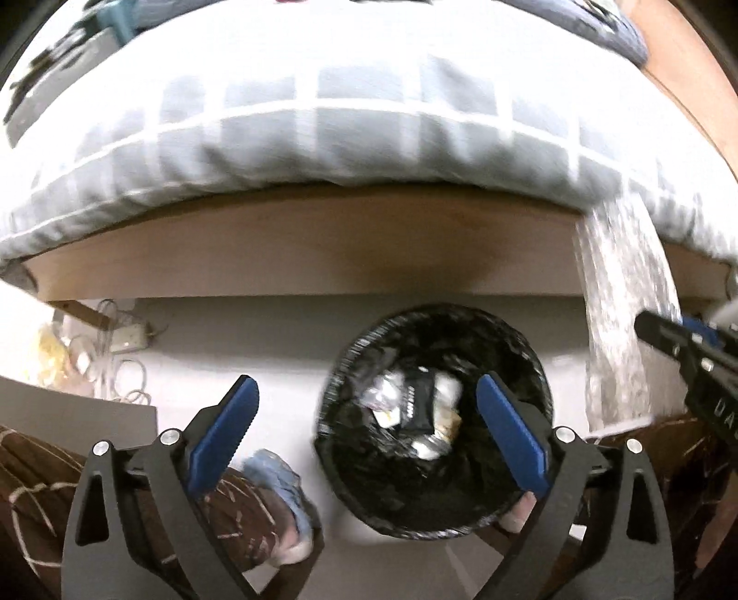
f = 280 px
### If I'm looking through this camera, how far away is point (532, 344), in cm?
56.6 cm

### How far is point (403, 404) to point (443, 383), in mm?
75 mm

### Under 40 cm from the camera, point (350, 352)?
Yep

